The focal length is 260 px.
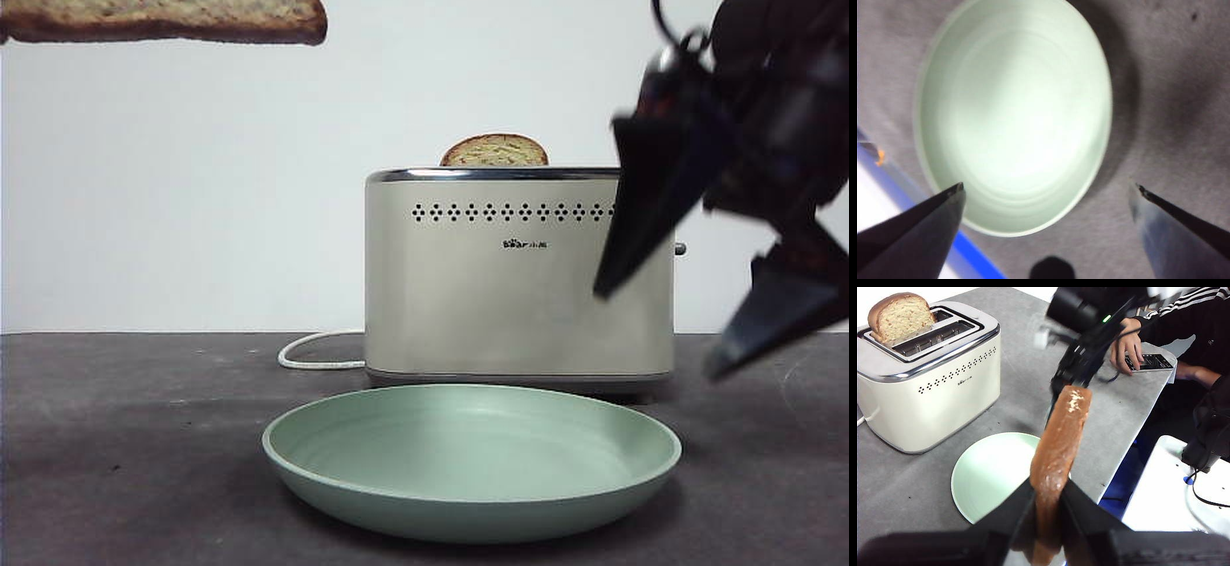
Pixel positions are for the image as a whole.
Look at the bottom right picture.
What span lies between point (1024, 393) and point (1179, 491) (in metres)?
0.391

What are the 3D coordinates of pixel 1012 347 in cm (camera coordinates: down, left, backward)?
(-23.1, 10.1, -77.2)

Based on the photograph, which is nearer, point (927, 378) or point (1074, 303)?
point (1074, 303)

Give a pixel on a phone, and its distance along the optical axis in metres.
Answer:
(1155,362), 0.823 metres

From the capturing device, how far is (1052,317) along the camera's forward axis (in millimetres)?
362

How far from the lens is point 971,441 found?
0.518 m

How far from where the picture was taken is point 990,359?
0.487m

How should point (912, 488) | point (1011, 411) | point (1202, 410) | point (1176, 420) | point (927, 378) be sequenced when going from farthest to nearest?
point (1176, 420) > point (1011, 411) > point (1202, 410) > point (912, 488) > point (927, 378)

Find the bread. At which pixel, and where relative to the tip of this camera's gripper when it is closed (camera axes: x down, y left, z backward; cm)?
[1057,444], offset (-2.0, -0.4, 2.5)

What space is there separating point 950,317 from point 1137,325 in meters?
0.590

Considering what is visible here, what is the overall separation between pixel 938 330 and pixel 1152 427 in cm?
90.4

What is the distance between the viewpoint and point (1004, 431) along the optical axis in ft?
1.794

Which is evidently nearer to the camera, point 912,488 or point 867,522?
point 867,522

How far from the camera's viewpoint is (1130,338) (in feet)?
2.389

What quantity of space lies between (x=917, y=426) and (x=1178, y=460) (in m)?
0.498

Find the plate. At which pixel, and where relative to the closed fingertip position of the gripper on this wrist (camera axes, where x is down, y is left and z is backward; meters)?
(991, 479), offset (0.063, 0.095, -0.319)

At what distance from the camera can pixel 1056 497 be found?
10.4cm

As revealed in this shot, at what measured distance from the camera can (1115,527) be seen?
3.15 inches

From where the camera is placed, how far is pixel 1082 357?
37.0 cm

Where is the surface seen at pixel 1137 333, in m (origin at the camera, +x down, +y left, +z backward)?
(-0.285, -0.272, -0.805)
